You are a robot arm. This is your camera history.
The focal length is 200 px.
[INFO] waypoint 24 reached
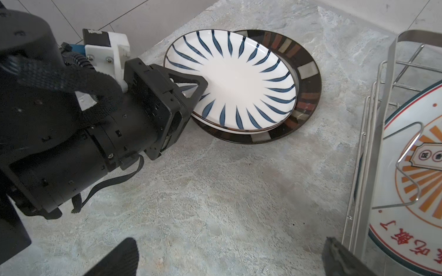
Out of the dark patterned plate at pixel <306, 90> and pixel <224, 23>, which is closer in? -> dark patterned plate at pixel <306, 90>
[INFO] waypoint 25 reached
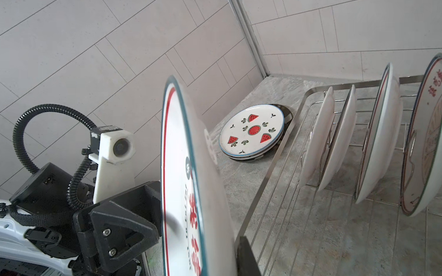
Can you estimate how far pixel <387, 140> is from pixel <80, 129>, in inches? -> 29.8
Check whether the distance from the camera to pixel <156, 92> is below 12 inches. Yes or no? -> No.
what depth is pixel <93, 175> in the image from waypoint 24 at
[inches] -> 6.1
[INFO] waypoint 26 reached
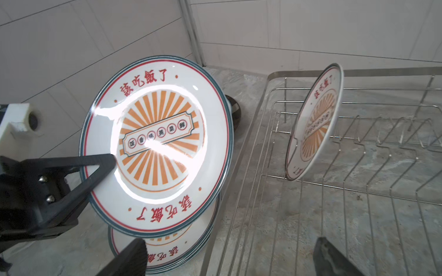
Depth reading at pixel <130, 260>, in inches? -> 3.1
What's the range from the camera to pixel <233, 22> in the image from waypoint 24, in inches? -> 16.9
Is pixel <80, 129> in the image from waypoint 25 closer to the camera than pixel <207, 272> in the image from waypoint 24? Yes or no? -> No.
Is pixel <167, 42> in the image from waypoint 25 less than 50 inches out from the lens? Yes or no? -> Yes.
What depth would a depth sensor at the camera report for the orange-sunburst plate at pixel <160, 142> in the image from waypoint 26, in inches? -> 8.7
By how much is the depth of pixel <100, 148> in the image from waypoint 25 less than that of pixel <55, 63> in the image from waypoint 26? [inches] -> 10.5
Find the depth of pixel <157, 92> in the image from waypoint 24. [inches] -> 6.7
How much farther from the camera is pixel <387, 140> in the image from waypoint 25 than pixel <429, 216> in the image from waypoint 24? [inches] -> 2.1
